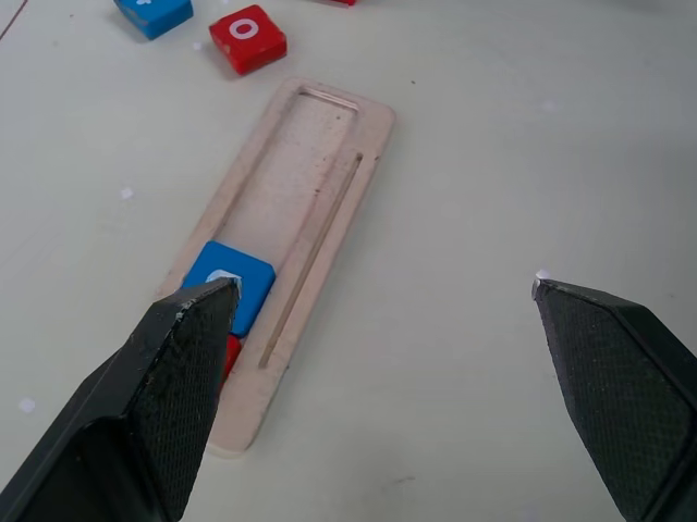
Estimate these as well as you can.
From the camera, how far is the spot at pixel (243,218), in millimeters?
184
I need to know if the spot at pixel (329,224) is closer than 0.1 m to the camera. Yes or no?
No.
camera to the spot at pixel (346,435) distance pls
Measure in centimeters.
15.8
